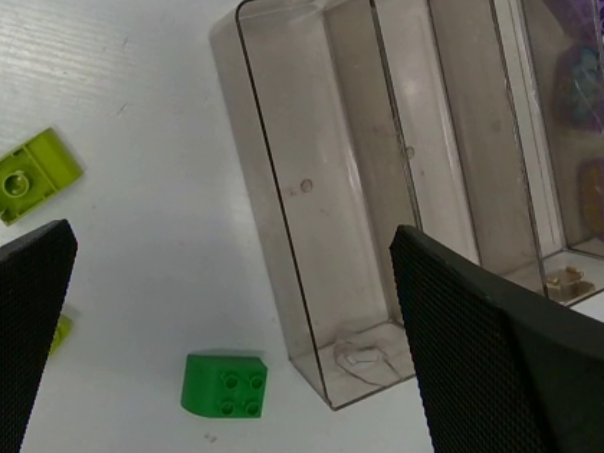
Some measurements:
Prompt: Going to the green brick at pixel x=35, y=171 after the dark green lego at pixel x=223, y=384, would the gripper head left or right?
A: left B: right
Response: A

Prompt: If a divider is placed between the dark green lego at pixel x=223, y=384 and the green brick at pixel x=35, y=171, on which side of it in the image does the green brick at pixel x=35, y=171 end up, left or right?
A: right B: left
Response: B

